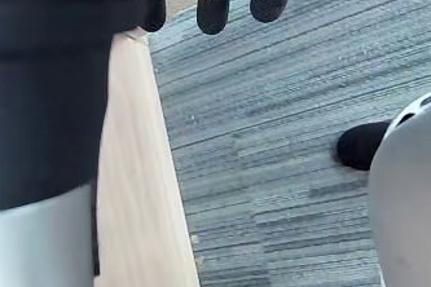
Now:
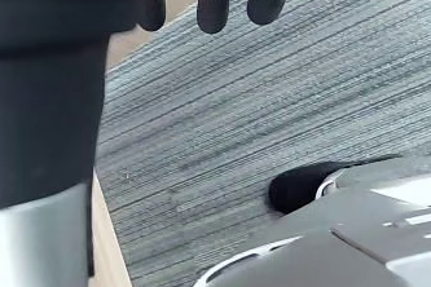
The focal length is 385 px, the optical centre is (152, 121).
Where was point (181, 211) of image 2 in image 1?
[243, 156]
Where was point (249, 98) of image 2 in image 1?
[330, 48]
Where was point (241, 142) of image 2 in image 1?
[315, 93]
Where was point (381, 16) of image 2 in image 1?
out of view
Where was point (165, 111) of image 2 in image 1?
[237, 55]
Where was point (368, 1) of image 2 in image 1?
out of view
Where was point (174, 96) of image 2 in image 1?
[249, 40]
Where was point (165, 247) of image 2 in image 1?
[222, 188]
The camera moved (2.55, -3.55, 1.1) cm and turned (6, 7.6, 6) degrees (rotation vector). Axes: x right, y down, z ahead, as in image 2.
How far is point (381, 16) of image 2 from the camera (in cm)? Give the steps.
Same point in image 1: out of view, so can't triangulate
Depth ~ 54.8 cm
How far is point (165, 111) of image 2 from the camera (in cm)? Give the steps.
Same point in image 1: (237, 55)
Lens distortion: small
Corrected for the turn = (237, 55) rotated by (-6, -7.6, -6) degrees = (179, 91)
Shift in y = 91 - 111 = -20 px
Pixels from centre = 91 - 121 = -30 px
Depth = (focal length * move down - pixels from centre * move ahead) / shift = (385 * (-3.55) - (-30) * 1.1) / (-20) = (-1366.75 - (-33)) / (-20) = -1333.75 / (-20) = 66.7 cm
